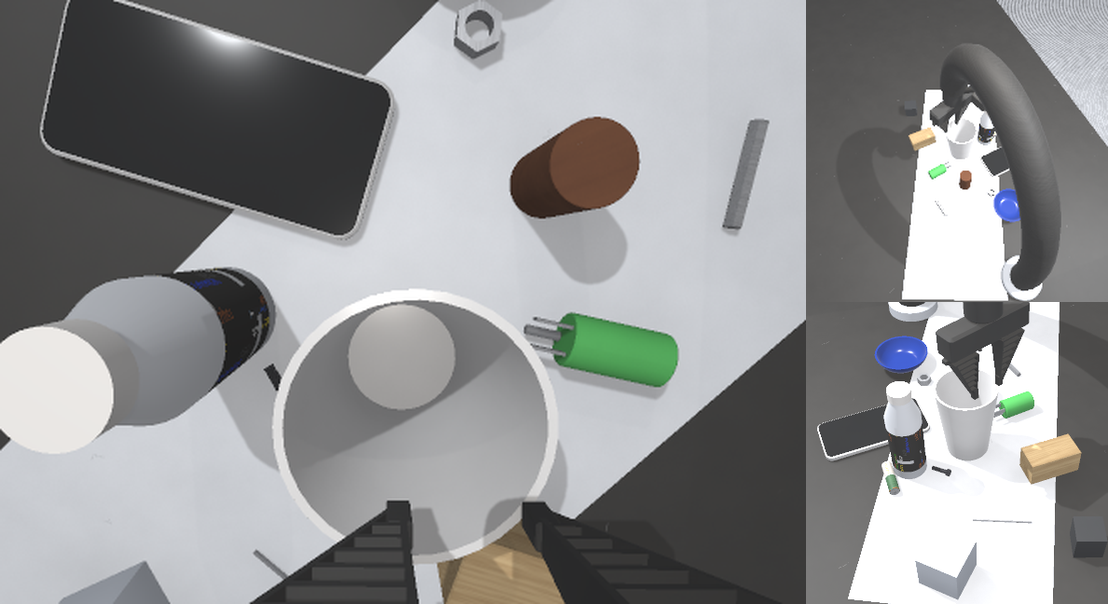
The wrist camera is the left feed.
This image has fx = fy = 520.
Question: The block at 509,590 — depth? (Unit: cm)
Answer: I'd say 23.7 cm.

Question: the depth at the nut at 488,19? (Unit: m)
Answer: The camera is 0.242 m from the nut at 488,19.

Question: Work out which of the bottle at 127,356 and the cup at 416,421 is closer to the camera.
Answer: The bottle is the nearer one.

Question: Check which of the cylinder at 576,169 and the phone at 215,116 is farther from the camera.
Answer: The phone, I'd say.

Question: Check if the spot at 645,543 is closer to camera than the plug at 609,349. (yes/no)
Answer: no

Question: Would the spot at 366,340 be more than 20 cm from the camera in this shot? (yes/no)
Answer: yes

